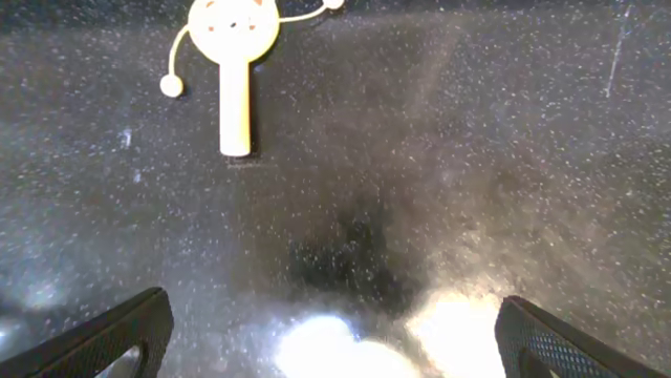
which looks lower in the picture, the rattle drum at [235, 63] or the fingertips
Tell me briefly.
The fingertips are lower in the picture.
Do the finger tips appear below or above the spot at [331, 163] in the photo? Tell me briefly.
The finger tips appear below the spot at [331, 163] in the photo.
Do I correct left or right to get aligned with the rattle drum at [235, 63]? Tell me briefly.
Left for the rattle drum at [235, 63].
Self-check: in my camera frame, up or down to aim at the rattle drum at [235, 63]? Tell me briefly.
Up, in the image.
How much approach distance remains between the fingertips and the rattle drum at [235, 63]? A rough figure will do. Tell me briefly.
Around 121 mm to go.
